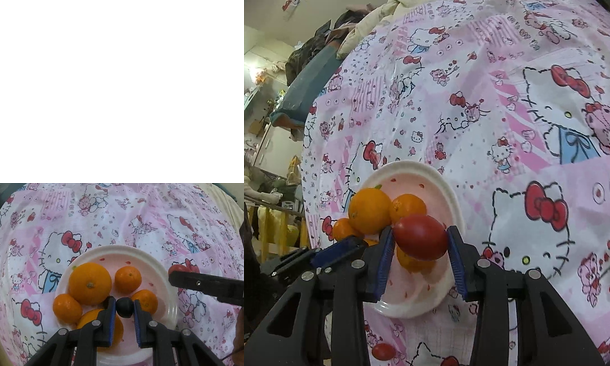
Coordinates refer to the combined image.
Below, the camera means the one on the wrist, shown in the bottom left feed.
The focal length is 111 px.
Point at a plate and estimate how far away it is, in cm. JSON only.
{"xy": [164, 274], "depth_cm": 18.7}
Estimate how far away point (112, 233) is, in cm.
21.8
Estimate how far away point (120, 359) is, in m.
0.125
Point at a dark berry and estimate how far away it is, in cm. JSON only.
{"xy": [125, 307], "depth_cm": 11.3}
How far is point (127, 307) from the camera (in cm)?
11.3
